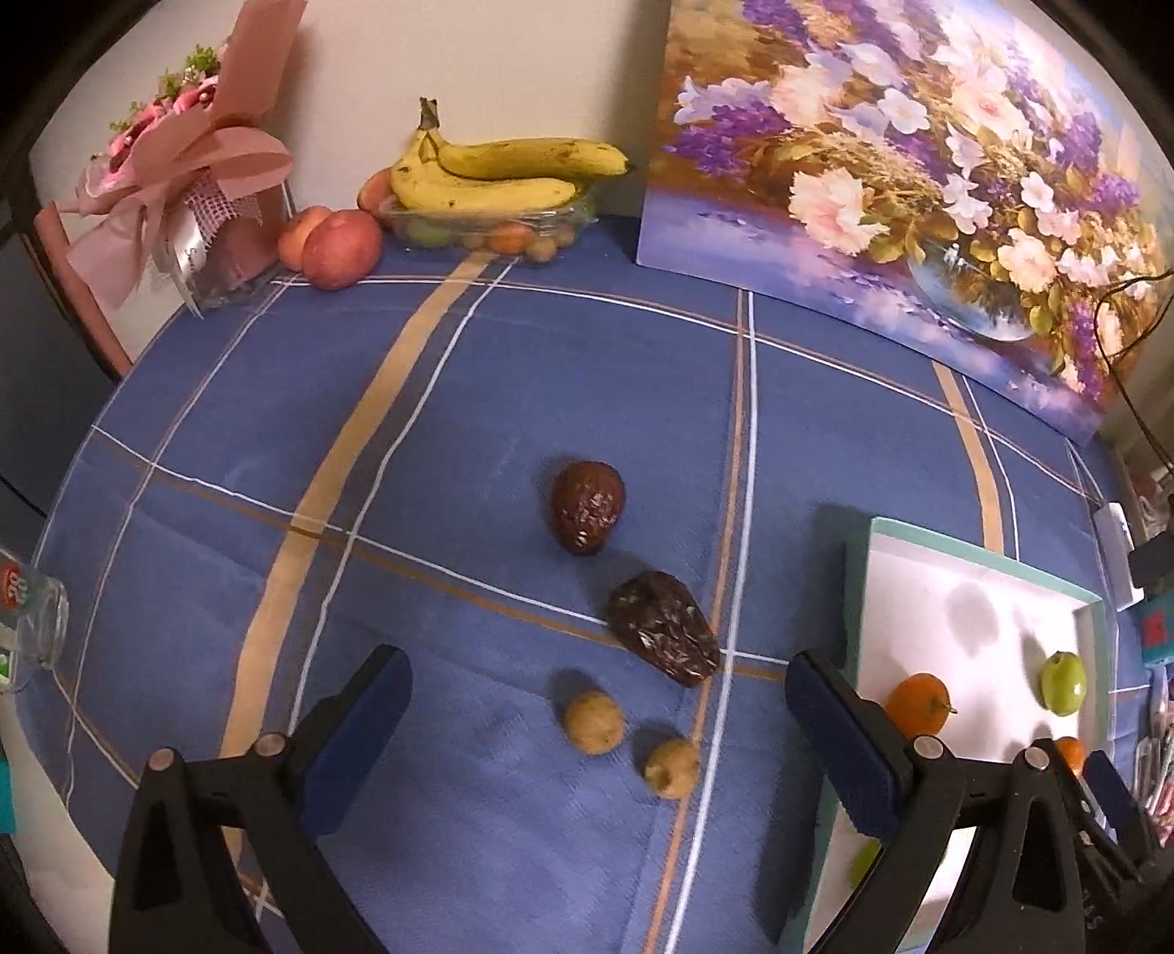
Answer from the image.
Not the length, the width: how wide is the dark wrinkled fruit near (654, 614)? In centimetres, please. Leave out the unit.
3.4
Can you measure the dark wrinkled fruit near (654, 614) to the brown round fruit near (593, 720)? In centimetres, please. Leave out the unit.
5.0
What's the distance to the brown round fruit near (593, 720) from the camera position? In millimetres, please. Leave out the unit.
165
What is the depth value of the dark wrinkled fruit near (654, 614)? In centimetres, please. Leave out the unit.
18.0
